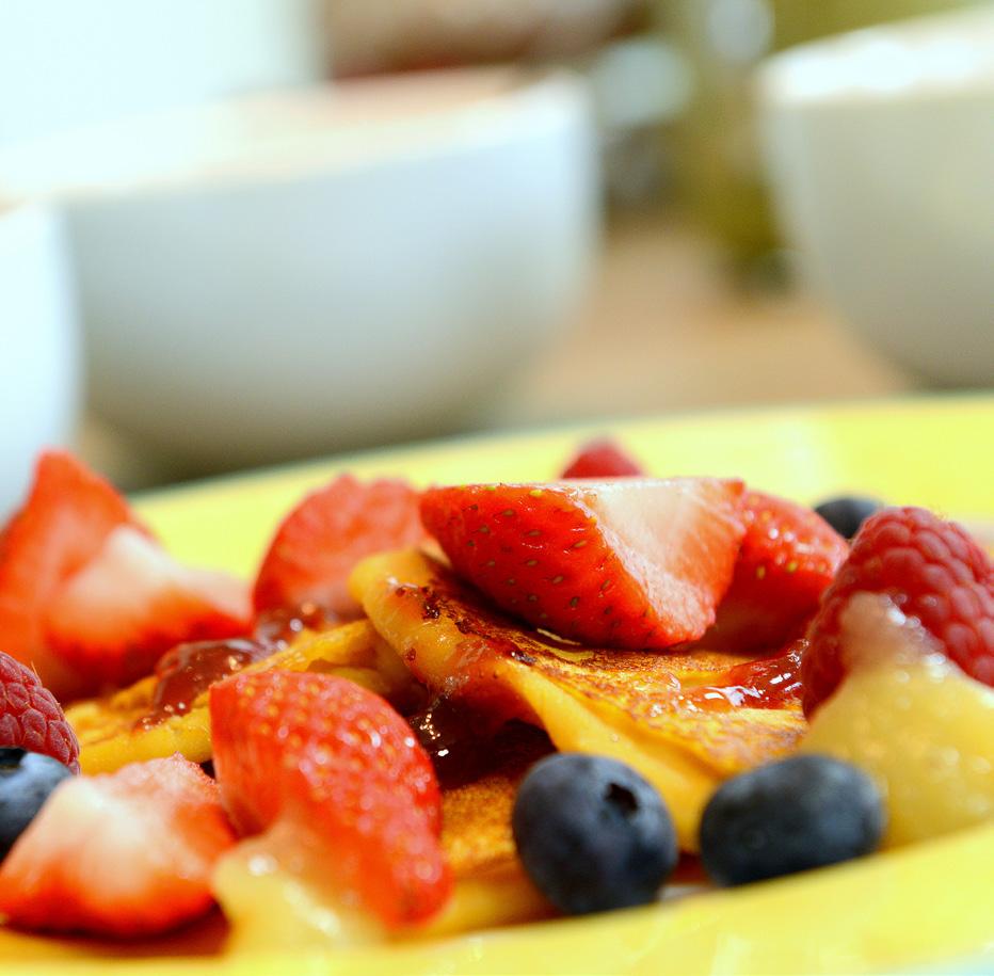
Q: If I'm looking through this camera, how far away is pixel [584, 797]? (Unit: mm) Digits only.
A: 171
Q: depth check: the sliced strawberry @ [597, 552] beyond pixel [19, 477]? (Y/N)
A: N
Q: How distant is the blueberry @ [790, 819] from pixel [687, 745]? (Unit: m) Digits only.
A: 0.020
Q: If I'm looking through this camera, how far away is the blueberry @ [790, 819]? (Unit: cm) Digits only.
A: 16.4
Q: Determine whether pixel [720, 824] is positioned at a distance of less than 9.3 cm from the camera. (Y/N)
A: N
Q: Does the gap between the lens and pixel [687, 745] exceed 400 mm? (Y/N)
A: N
